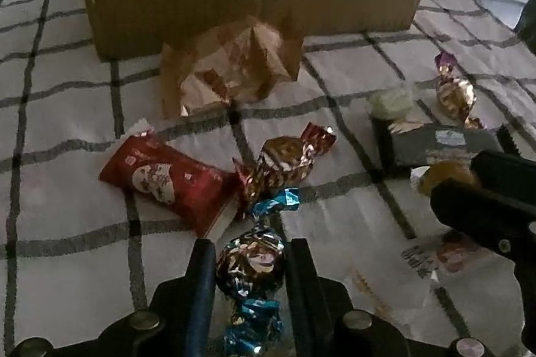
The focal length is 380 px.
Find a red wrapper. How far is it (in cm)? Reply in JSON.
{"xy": [198, 190], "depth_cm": 14.2}
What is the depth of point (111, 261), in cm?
13.6
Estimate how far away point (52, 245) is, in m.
0.138
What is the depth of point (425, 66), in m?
0.235
